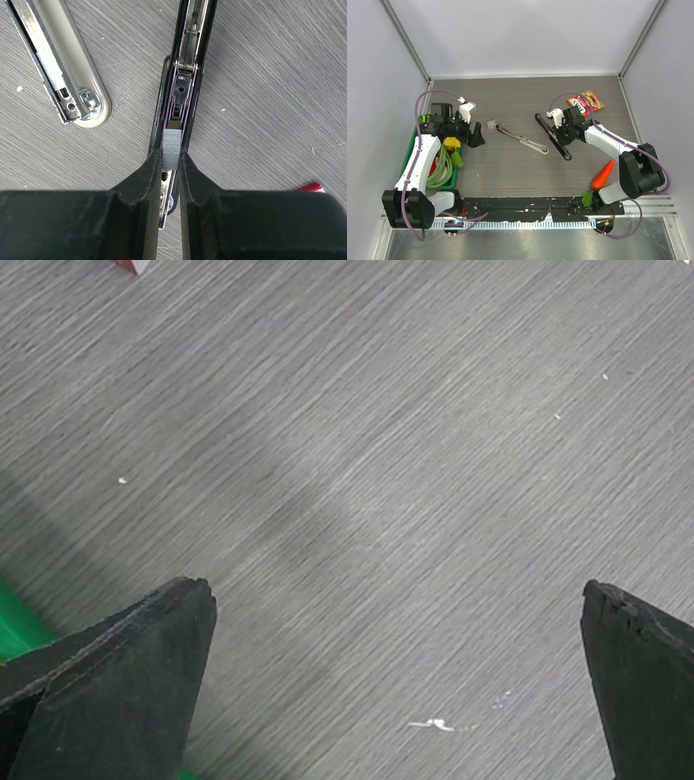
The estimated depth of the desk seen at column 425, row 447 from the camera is 308 millimetres.
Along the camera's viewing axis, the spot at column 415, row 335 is 303 millimetres out.
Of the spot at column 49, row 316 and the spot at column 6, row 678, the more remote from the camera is the spot at column 49, row 316.
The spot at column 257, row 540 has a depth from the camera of 298 millimetres.
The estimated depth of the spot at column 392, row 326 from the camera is 300 millimetres.
